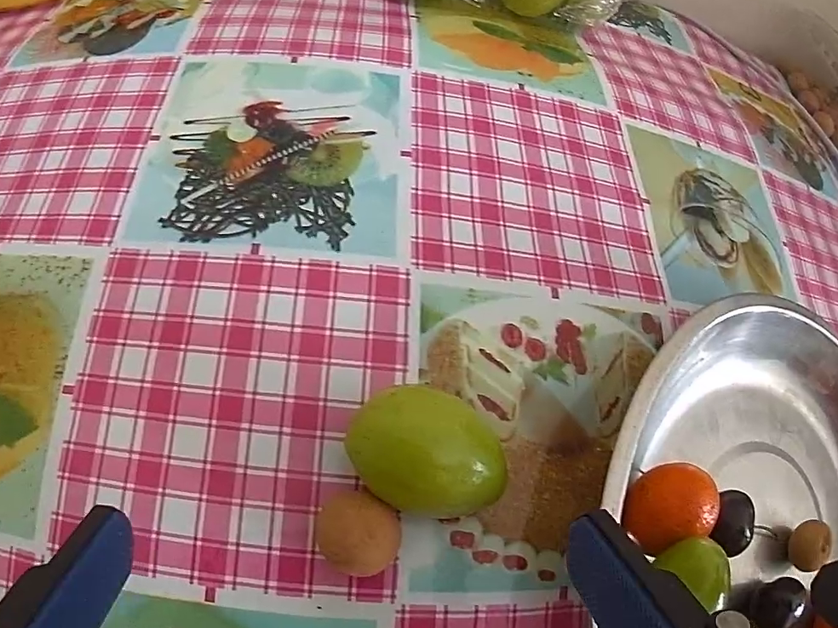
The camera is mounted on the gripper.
the green fruit at <419, 447> distance from viewpoint (mm): 149
the green fruit at <419, 447> measured width (mm): 49
range the small brown fruit at <358, 531> to the steel bowl at <754, 393> (mm): 205
